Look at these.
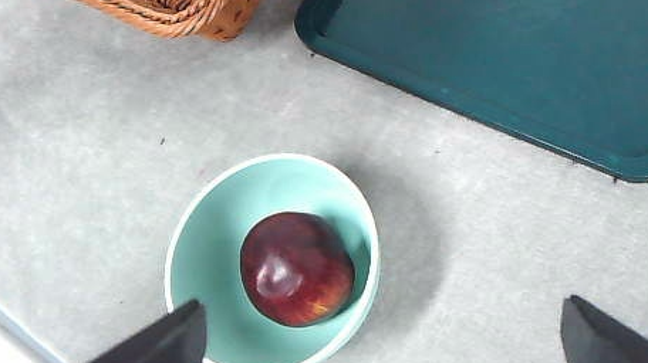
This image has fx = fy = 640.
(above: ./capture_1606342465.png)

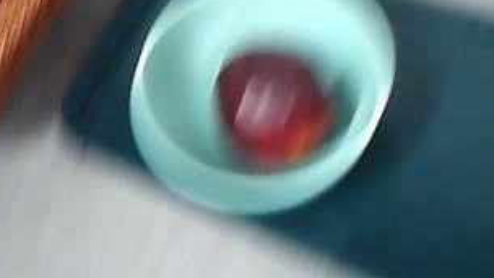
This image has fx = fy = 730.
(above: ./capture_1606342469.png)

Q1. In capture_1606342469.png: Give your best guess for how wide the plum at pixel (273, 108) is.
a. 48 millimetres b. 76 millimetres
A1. a

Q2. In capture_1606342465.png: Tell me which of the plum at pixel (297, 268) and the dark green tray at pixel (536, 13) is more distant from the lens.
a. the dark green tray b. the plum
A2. a

